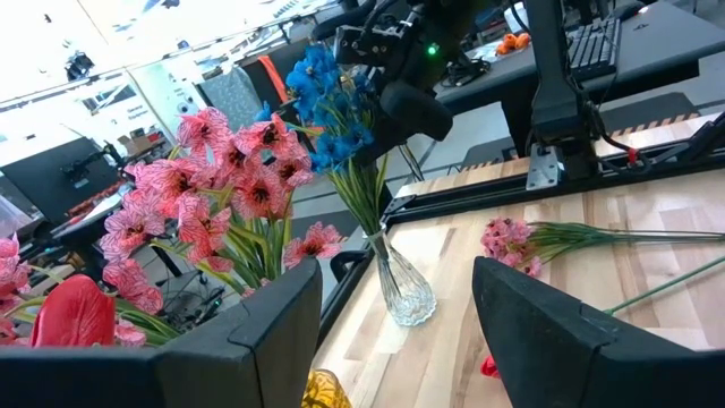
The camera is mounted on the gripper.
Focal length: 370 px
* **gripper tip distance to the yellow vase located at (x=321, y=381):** 314 mm
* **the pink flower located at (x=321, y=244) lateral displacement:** left by 36 mm
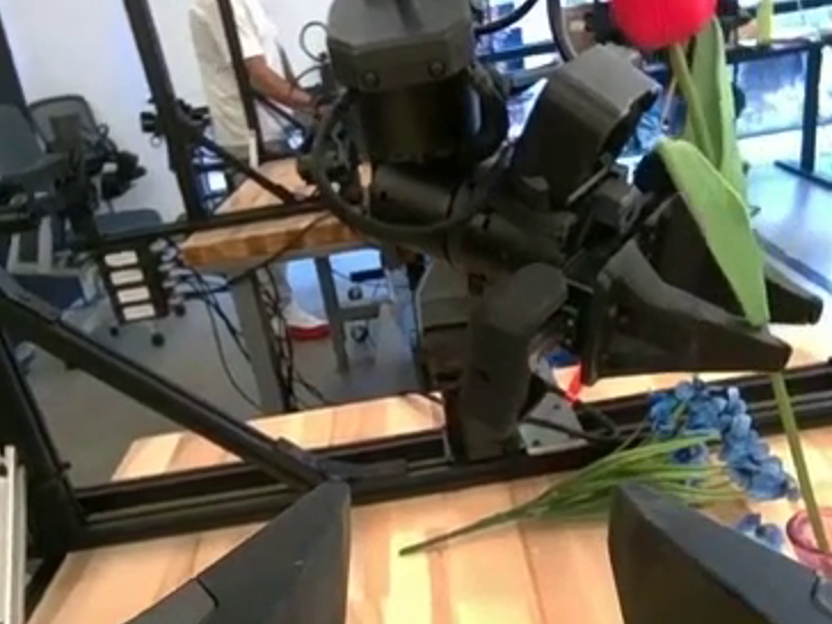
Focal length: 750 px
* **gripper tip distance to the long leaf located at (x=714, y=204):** 210 mm
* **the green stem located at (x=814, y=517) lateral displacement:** right by 172 mm
